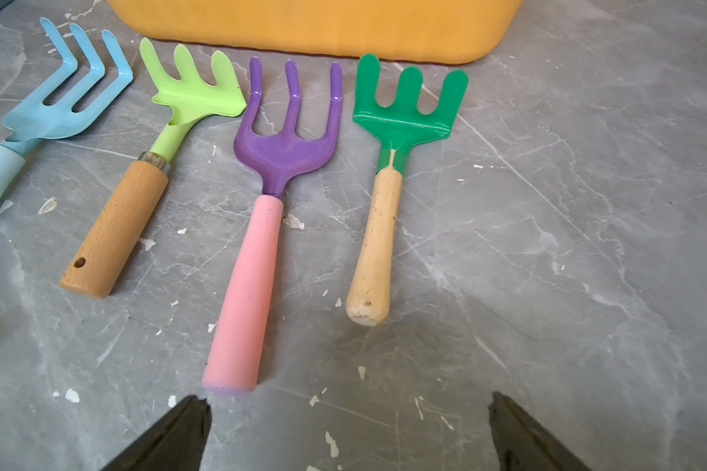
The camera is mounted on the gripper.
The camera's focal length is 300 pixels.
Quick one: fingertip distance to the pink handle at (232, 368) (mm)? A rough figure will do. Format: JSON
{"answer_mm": 70}
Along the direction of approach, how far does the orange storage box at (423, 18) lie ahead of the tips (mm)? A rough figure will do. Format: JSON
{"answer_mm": 192}
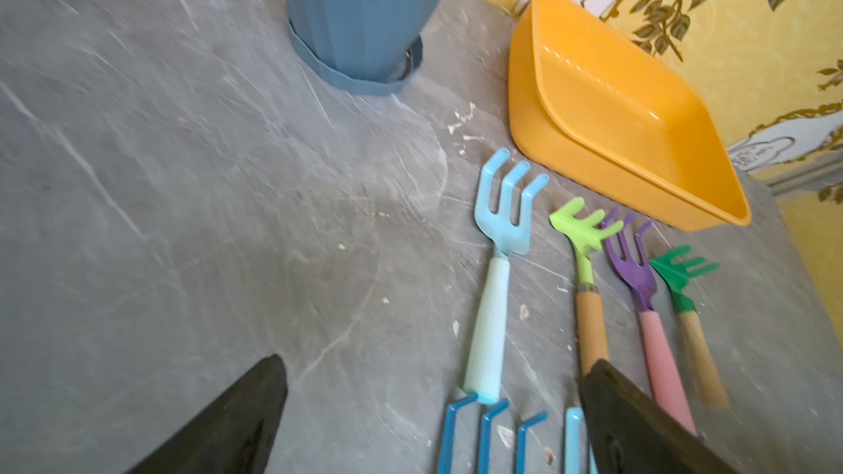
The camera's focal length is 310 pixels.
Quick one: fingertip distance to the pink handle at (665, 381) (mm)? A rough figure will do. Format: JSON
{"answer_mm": 321}
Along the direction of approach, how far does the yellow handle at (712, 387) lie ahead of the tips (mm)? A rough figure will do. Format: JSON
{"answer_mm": 136}
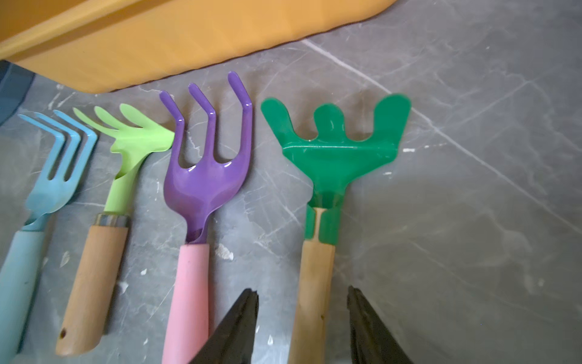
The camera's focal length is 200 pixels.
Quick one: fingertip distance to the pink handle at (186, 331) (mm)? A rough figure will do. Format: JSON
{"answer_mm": 75}
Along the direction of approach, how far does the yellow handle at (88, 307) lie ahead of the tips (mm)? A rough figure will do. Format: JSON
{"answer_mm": 29}
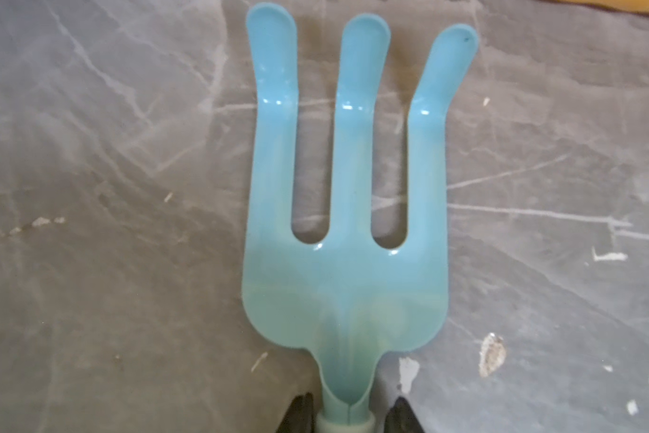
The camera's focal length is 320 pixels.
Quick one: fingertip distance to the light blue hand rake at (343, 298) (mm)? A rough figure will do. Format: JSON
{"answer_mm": 32}
